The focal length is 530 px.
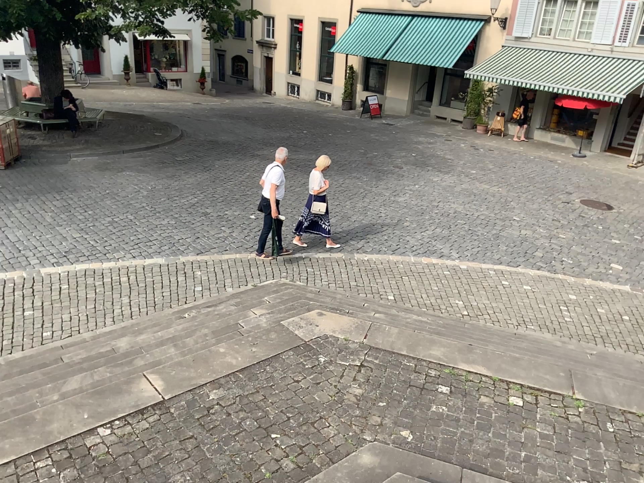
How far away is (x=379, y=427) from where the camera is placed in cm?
336

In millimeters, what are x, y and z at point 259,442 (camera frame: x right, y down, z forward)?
(-342, 1193, 3170)

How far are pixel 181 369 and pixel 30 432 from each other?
1.03 m

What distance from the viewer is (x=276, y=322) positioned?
15.0ft

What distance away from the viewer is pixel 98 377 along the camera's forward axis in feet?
12.7

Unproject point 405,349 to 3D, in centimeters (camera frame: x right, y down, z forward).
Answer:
(70, 85, 422)

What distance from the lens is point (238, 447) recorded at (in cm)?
312

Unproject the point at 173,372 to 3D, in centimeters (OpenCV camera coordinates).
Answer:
(-102, 93, 382)

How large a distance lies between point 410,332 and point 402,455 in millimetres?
1581

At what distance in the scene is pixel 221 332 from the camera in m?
4.50

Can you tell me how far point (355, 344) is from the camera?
424 cm

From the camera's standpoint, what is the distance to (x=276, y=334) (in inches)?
172

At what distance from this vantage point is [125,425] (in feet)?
10.8

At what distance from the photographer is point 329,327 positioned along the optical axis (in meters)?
4.47
